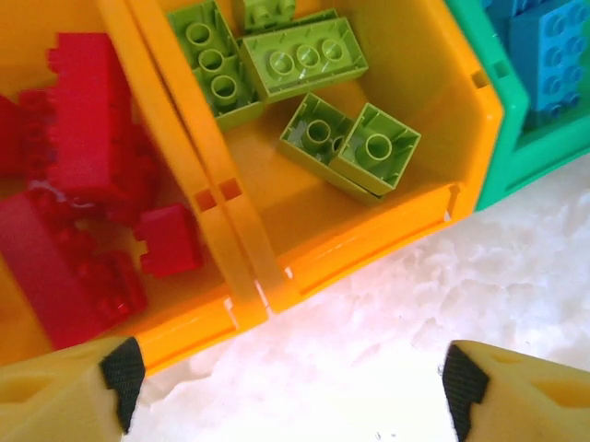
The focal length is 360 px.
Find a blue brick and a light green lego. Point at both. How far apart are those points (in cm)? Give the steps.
Blue brick: at (546, 37), depth ~ 19.4 cm
Light green lego: at (375, 152), depth ~ 18.0 cm
Difference across the image ~ 11.7 cm
Depth difference = 19.4 - 18.0 = 1.4 cm
Total distance = sqrt(difference across the image**2 + depth difference**2) = sqrt(11.7**2 + 1.4**2) = 11.8 cm
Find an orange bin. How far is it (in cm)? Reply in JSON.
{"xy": [283, 234], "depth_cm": 20.7}
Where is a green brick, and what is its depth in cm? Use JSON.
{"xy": [204, 34], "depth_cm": 19.4}
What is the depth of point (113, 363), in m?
0.081
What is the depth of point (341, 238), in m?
0.167
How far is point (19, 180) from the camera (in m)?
0.182
